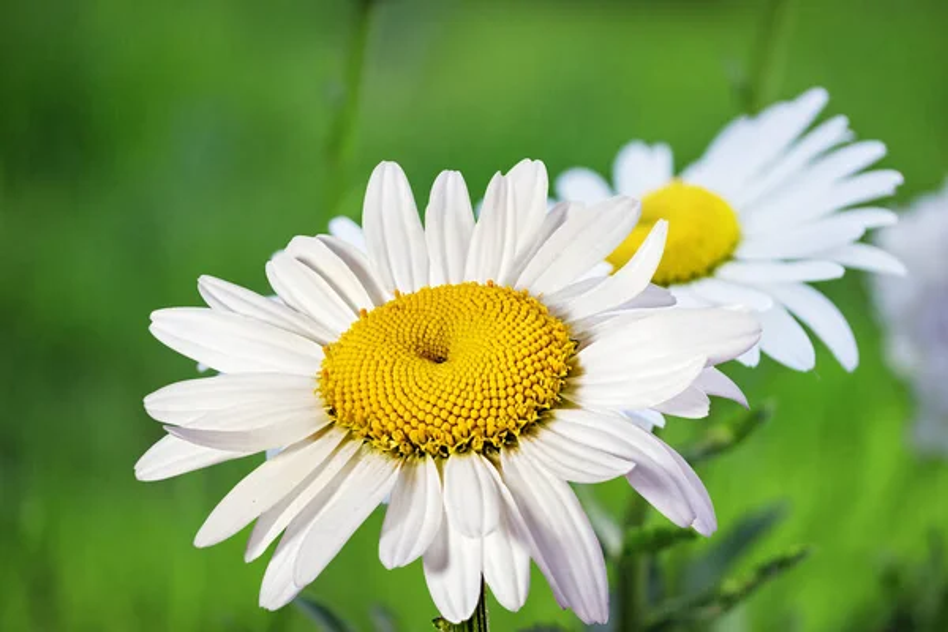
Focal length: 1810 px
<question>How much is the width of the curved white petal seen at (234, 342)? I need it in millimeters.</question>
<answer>7 mm</answer>
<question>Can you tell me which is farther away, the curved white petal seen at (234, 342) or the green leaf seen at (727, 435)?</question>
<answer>The green leaf</answer>
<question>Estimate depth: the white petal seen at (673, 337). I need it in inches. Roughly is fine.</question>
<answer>8 in</answer>
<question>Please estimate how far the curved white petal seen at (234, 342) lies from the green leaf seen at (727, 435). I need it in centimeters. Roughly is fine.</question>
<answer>8 cm</answer>
